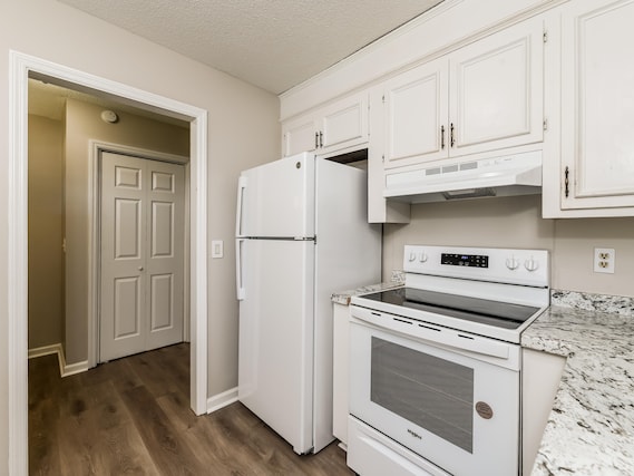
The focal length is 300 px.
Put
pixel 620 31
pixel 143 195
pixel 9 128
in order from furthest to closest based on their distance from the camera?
pixel 143 195 > pixel 9 128 > pixel 620 31

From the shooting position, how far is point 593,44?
117 centimetres

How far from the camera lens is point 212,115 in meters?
2.22

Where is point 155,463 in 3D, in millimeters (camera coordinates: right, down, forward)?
(-889, 1240, 1659)

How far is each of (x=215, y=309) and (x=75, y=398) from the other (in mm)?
1294

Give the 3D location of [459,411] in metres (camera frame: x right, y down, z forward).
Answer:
(0.57, 0.69, 1.19)

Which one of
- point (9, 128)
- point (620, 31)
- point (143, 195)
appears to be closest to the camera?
point (620, 31)

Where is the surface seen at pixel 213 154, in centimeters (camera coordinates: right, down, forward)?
(-77, -62, 222)

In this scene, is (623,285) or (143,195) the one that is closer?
(623,285)

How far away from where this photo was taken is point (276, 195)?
1.86 m

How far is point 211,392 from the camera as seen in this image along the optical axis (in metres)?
2.20

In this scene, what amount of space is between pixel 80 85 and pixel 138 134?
1.52m

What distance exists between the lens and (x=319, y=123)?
2295 millimetres

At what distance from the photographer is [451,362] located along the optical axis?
122 centimetres

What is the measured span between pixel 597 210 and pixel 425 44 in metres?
1.20

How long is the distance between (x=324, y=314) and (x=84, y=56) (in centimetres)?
200

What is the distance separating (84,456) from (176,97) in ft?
7.37

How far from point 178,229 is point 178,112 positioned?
1.73 m

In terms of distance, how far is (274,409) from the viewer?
187cm

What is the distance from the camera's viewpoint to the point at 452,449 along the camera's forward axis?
3.93ft

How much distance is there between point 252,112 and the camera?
8.11ft

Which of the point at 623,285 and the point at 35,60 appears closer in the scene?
the point at 623,285
